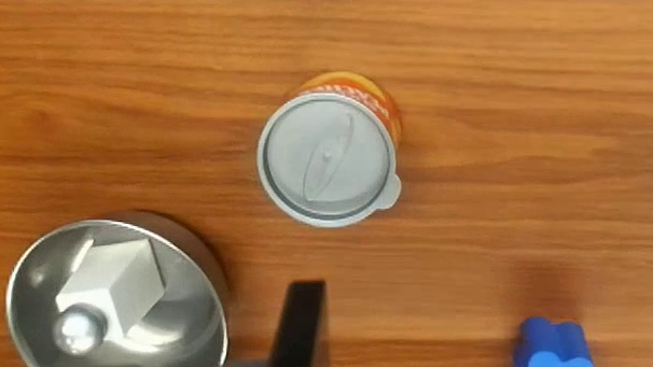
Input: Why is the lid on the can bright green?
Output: It isn't green; the lid is grey.
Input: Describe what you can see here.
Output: A lidded orange can stands on a wood-grain surface, with a metal bowl holding a pale block and a shiny ball at the lower left, a dark gripper part at the bottom edge, and a blue object at the lower right.
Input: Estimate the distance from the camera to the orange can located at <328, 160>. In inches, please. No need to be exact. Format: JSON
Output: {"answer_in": 15}
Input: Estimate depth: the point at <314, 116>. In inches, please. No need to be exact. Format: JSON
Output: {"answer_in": 15}
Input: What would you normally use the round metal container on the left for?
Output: A metal bowl like that is normally used for holding or mixing food or other items.
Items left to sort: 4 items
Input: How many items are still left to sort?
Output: 4 items are left.
